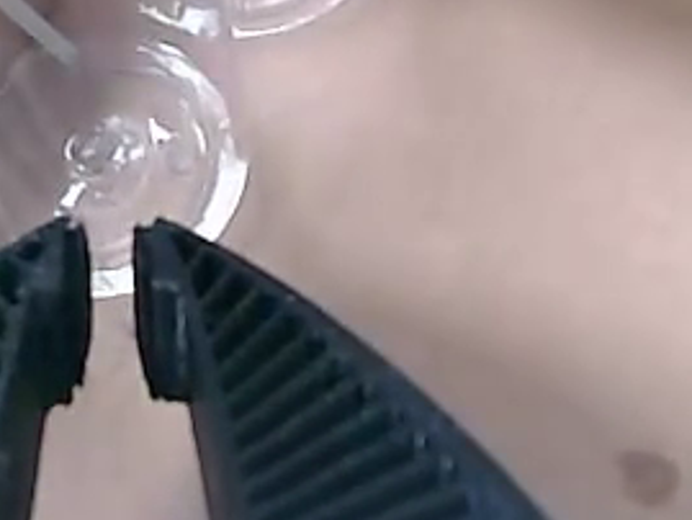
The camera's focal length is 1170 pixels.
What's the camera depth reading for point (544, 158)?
I'd estimate 15.4 centimetres.
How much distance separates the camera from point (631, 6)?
Depth: 16.0 centimetres.
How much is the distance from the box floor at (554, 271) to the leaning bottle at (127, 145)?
Straight line: 5.9 centimetres.
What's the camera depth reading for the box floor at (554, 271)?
About 15.0 centimetres from the camera.
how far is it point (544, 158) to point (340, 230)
Roughly 2.8 centimetres.
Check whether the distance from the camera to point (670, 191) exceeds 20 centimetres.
No
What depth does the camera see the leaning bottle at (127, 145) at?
Roughly 15.9 centimetres from the viewpoint.
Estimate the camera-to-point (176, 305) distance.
Looks like 11.4 centimetres.
